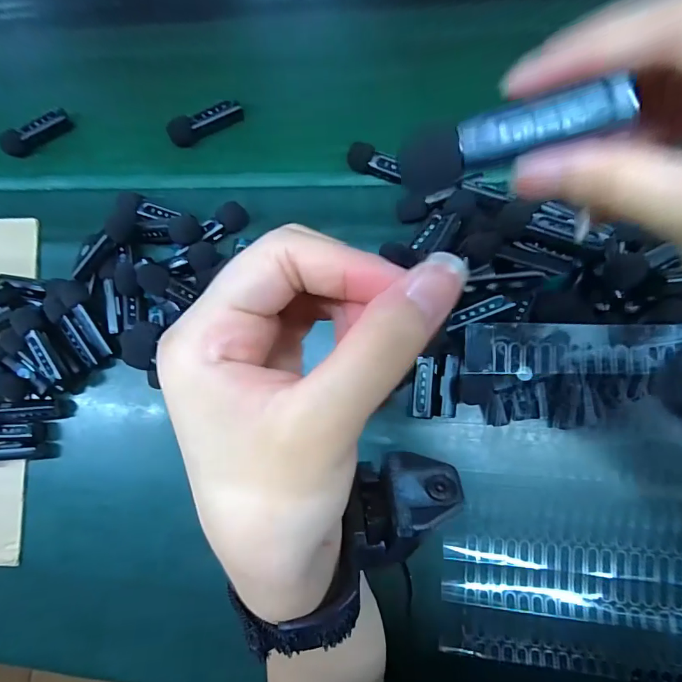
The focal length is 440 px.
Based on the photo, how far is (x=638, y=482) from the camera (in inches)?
11.49

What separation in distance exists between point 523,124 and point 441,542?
269mm

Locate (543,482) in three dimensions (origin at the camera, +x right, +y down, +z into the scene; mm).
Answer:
(137, 98, 293)

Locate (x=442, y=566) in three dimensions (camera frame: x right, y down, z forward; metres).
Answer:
(0.073, 0.164, 0.301)

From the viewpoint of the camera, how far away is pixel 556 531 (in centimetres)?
29.9

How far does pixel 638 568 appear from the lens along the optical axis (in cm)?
28.9

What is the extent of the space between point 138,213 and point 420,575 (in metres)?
0.35

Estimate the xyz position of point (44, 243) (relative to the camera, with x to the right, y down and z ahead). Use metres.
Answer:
(-0.257, -0.082, 0.380)

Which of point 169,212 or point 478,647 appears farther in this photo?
point 169,212

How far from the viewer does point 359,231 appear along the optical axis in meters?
0.36

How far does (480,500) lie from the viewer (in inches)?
11.91

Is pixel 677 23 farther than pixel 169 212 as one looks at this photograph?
No

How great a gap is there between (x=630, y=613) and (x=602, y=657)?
0.115ft

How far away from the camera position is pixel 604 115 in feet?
0.41

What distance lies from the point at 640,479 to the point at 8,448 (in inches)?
18.83

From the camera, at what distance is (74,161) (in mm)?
431

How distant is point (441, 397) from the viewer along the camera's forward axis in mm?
311

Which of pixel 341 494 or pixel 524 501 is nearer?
pixel 341 494

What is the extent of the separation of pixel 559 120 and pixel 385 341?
85 millimetres

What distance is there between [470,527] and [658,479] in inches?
4.99

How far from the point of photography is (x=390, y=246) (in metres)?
0.32
